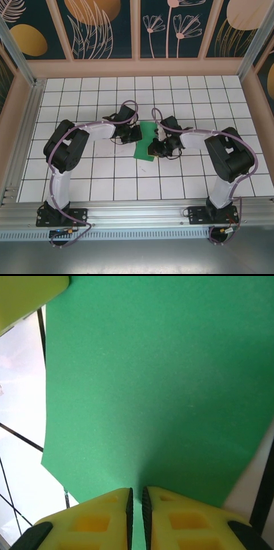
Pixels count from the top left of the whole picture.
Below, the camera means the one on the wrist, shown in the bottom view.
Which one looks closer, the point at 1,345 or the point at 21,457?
the point at 1,345

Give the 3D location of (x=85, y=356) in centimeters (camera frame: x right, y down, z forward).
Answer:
(-2.1, -2.2, 9.0)

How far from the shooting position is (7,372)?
0.137 m

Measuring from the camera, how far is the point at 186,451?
2.94 inches

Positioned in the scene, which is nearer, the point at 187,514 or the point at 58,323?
the point at 187,514

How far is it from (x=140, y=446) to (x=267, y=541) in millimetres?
50

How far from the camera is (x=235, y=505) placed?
0.229 feet

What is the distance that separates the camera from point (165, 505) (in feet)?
0.236

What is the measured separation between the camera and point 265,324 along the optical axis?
0.051m

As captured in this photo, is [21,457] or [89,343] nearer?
[89,343]

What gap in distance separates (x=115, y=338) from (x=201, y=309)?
0.031m

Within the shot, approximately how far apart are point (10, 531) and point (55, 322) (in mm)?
274

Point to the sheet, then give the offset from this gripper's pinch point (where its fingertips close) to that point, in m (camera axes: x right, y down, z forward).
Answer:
(169,379), offset (0.009, -0.046, -0.022)

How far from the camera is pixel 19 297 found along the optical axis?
0.063 m

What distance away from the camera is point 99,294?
0.250ft

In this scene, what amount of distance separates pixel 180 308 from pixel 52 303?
5.7cm

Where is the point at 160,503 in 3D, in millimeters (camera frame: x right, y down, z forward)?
(8, 30, 74)

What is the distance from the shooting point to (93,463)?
0.109m
